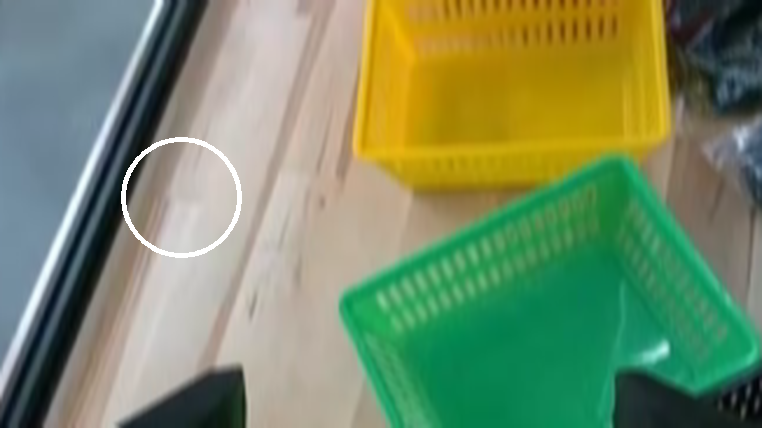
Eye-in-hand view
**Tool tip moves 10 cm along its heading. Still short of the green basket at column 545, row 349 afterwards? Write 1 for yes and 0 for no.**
1

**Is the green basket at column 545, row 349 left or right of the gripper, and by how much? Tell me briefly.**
Estimate: 8 cm to the right.

